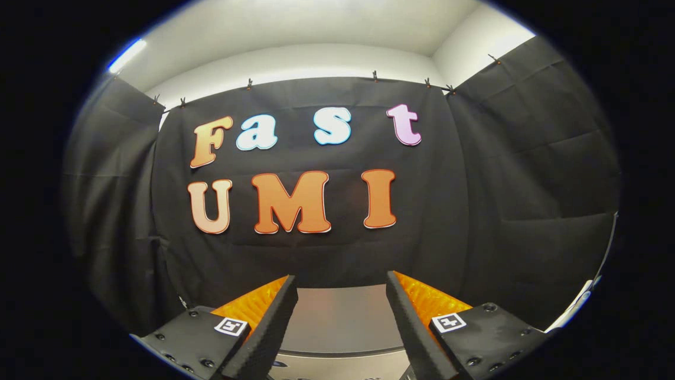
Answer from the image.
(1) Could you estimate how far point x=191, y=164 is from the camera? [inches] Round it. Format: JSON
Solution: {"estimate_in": 36}
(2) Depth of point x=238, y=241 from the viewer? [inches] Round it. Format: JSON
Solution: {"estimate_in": 33}
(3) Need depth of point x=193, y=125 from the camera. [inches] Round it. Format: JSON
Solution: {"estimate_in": 38}
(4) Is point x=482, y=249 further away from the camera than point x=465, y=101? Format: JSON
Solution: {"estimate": false}
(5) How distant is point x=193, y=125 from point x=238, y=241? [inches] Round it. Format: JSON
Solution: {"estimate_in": 36}
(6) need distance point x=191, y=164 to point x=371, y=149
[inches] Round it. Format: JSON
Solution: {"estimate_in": 41}
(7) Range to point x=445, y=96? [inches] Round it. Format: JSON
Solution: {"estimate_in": 43}
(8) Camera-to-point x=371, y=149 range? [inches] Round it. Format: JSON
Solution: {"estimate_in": 37}
